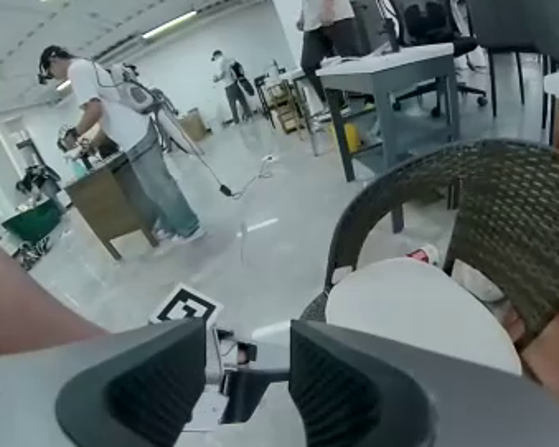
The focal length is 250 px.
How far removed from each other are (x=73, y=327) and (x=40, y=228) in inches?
206.11

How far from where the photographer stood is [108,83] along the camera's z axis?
1.137 meters

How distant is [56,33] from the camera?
2.347 meters

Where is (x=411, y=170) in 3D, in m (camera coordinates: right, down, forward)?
(0.280, -0.107, 0.494)

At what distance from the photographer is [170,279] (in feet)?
4.863

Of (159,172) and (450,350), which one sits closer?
(450,350)

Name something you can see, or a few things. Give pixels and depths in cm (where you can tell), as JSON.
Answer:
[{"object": "cushion", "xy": [421, 315], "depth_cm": 45.1}, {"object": "chair", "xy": [554, 230]}]

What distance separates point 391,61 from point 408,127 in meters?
0.380

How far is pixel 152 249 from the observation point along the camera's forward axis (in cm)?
187.4

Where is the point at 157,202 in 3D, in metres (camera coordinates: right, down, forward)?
(-0.832, -0.140, 1.579)

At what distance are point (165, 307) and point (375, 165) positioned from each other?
144.6cm

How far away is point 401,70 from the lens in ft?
2.608

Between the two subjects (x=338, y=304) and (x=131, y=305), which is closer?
(x=338, y=304)

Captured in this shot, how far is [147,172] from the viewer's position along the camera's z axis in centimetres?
144.9

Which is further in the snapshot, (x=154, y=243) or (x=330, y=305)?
(x=154, y=243)

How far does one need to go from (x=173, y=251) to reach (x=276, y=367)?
1.666 meters

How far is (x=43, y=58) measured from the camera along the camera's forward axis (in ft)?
3.046

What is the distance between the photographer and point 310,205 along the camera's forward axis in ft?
5.478
